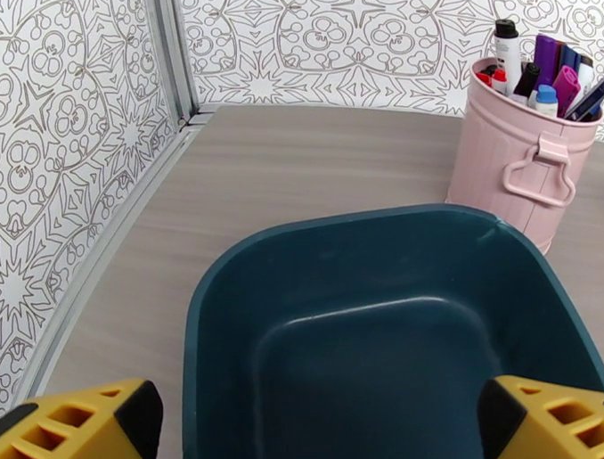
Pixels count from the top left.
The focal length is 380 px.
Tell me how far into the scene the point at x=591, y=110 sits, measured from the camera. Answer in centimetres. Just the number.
15.5
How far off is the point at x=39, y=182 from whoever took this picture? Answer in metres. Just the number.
0.262
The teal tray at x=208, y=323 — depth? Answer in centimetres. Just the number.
15.5
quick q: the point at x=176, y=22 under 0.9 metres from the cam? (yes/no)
yes
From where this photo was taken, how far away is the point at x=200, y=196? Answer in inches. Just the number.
12.2
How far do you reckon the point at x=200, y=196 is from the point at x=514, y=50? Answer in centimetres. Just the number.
26.5
